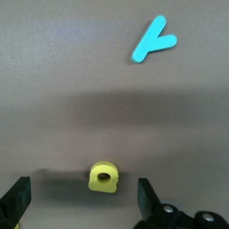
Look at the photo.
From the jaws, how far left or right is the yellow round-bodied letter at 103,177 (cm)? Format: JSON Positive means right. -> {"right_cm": 1.5}
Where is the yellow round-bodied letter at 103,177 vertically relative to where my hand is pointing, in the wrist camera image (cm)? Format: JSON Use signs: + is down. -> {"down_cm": -0.5}
